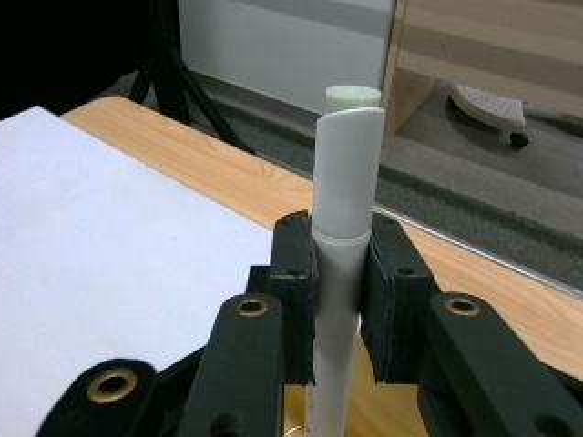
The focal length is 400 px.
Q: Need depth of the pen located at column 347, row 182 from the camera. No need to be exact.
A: 3 in
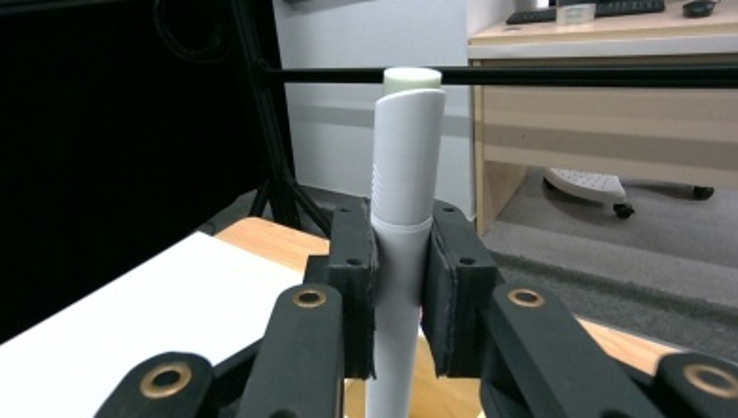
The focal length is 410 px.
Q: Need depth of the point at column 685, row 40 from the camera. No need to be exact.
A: 39 in
